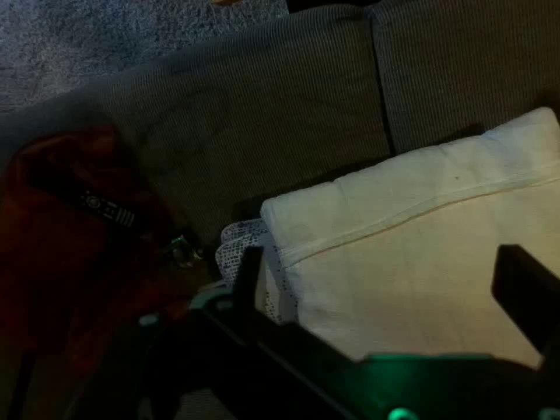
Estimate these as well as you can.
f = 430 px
**Question:** If I'm looking through this camera, how far away is point <14, 255>?
**Answer:** 88.4 centimetres

**Question:** how far away is point <408, 33> from the camera in this shot
**Answer:** 66.4 centimetres

**Question:** How far into the scene is point <307, 243>, counting from the camera?
**Answer:** 59.1 centimetres

**Question:** Point <218, 160> or point <54, 393>, farther from camera?
**Answer:** point <54, 393>

**Question:** How much distance separates the camera from point <406, 251>?
**Answer:** 56.2 centimetres

**Question:** what depth is point <294, 200> at
**Answer:** 60.9 centimetres

**Question:** How far is point <307, 243> from point <406, 251>?
**Answer:** 13.3 centimetres

